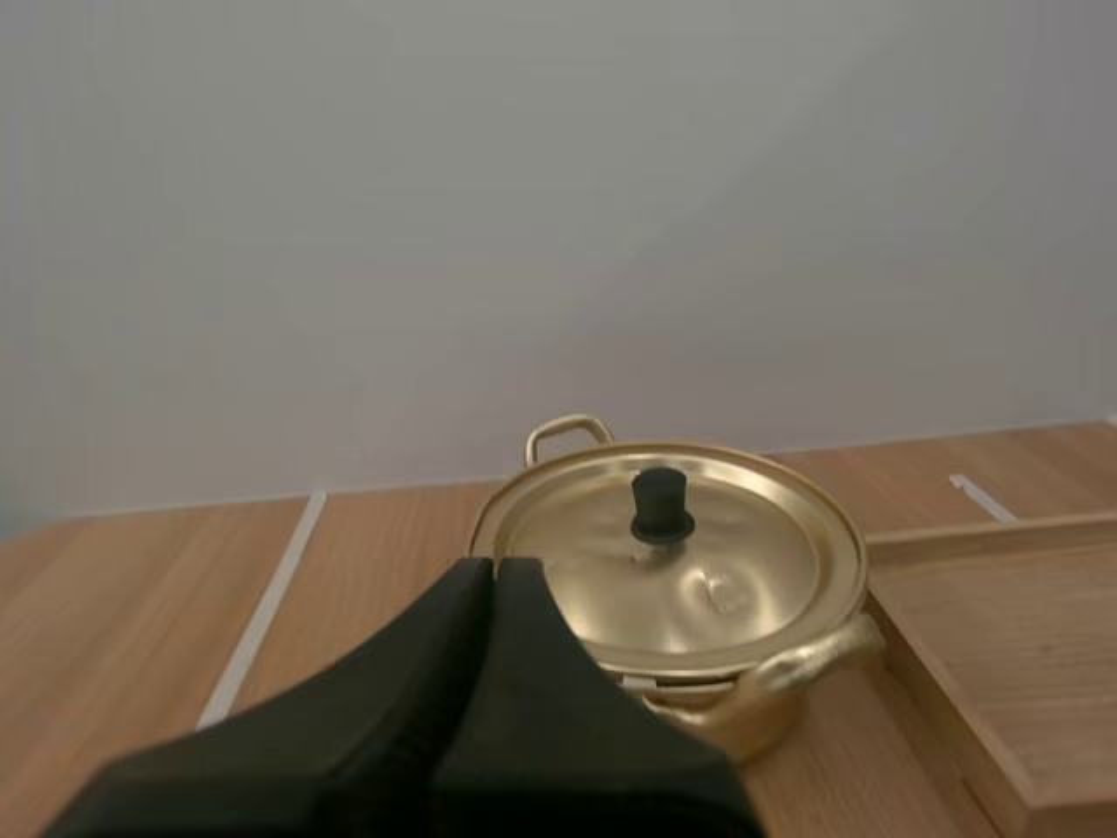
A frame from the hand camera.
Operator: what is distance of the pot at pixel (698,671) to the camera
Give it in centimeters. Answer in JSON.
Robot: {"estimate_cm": 22.1}
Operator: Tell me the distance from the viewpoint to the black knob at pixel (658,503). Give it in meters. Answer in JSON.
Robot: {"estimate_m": 0.282}
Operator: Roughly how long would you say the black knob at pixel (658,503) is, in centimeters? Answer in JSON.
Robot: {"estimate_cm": 3.3}
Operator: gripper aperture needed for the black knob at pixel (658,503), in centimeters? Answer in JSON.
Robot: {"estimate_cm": 2.0}
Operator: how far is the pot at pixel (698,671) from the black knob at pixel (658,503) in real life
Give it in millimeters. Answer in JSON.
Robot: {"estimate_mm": 77}
